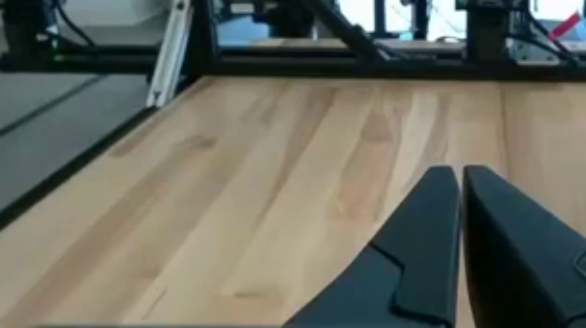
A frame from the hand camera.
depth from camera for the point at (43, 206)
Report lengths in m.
approx. 0.544 m

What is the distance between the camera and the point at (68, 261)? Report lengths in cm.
approx. 46.7 cm

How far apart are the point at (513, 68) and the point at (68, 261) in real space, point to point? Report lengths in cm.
approx. 51.7 cm

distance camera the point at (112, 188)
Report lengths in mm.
approx. 561 mm

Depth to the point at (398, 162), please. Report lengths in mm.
approx. 551 mm

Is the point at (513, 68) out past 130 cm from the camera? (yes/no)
no

